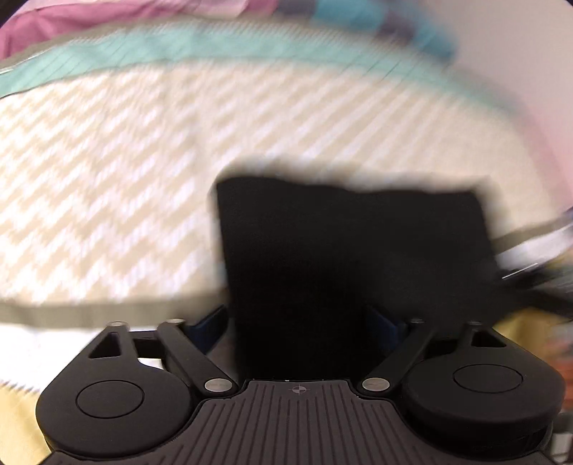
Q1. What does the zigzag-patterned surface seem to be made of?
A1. Woven fabric

Q2. For the beige zigzag bedspread located at (107,178) and the surface at (368,169), which is farther from the camera? Format: JSON
A2. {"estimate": "surface at (368,169)"}

Q3. Is the surface at (150,344) farther from the camera than the surface at (248,79), or is it the other way around? Format: JSON
A3. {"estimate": "surface at (248,79)"}

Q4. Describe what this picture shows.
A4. A black gripper is close to a dark, blurry, boxy object resting on a cream and beige zigzag-patterned cloth with coloured bands.

Q5. The surface at (119,312) or the surface at (266,64), which one's closer? Format: JSON
A5. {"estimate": "surface at (119,312)"}

Q6. Taking 18 centimetres as the threshold, is the surface at (302,83) beyond it from the camera? Format: JSON
A6. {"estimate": true}

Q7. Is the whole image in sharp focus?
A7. No, the dark object in the middle and much of the scene are blurry.

